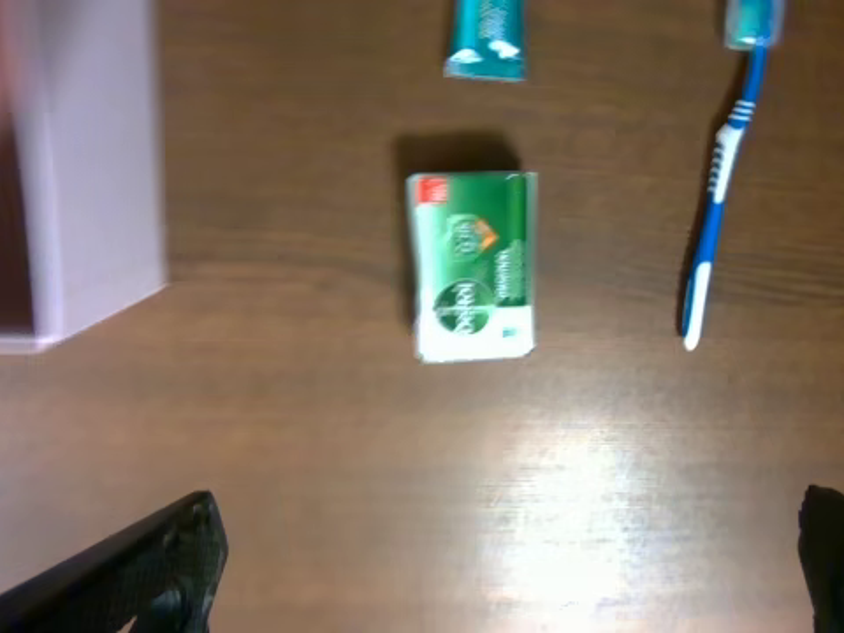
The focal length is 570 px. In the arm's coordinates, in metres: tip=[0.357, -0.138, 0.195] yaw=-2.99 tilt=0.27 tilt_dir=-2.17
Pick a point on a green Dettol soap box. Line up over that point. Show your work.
Green Dettol soap box: at (470, 208)
Spot straight below the gripper: (429, 302)
Gap right in the picture ≈ 0.019 m
Gap up in the picture ≈ 0.044 m
Picture right, in the arm's axes = (cos(yaw), sin(yaw)) = (cos(-2.99), sin(-2.99)) = (-0.989, -0.151)
Picture up, in the arm's axes = (-sin(yaw), cos(yaw)) = (0.151, -0.989)
Move = gap right × picture right + gap up × picture up = 0.019 × (-0.989, -0.151) + 0.044 × (0.151, -0.989) = (-0.012, -0.046) m
Goal = tip + move = (0.357, -0.138) + (-0.012, -0.046) = (0.345, -0.184) m
Length of the move = √((-0.012)² + (-0.046)²) = 0.048 m
Lined up before the move (within 0.02 m)? 0.048 ≥ 0.02, so no
